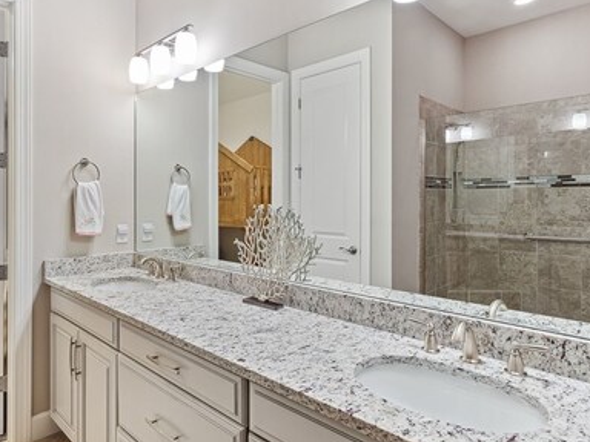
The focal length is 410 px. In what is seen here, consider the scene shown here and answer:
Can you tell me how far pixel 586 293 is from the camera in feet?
3.87

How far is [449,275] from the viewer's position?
1.38 m

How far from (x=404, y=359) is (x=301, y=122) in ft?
3.13

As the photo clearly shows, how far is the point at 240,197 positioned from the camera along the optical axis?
76.9 inches

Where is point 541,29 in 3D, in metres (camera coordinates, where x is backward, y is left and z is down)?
(-1.19, -0.65, -0.52)

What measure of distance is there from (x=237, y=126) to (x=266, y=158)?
275mm

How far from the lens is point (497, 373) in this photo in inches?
44.0

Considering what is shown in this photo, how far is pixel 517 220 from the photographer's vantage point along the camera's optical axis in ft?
4.12

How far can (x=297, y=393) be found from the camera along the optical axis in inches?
37.5

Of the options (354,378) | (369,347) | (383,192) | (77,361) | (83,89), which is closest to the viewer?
(354,378)

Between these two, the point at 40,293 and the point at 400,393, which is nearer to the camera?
the point at 400,393

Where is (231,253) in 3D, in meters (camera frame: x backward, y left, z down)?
(-2.05, 0.33, 0.16)

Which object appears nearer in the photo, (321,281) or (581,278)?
(581,278)

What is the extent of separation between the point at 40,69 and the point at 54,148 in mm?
424

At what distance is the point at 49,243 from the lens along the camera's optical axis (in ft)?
6.79

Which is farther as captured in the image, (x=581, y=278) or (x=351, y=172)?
(x=351, y=172)

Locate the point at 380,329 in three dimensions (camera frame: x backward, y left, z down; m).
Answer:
(-1.43, -0.26, 0.35)

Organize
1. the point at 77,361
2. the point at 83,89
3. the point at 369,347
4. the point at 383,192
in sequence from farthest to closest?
the point at 83,89 → the point at 77,361 → the point at 383,192 → the point at 369,347

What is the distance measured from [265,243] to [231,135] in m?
0.60

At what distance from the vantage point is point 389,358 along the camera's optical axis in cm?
120

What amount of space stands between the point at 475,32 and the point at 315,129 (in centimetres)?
61

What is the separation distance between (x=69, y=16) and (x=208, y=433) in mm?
2233

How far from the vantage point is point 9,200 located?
194 cm
